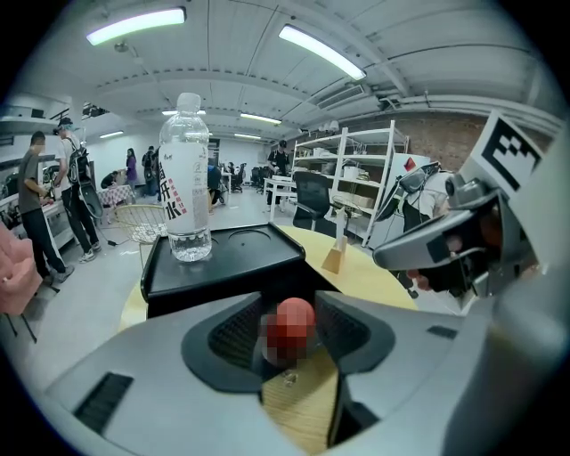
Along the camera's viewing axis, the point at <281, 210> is 136.9 in out.
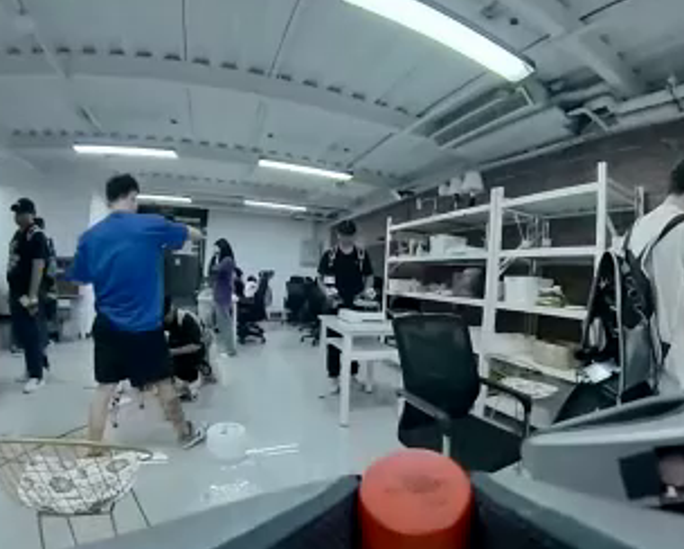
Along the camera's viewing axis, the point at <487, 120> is 107.0 in out.
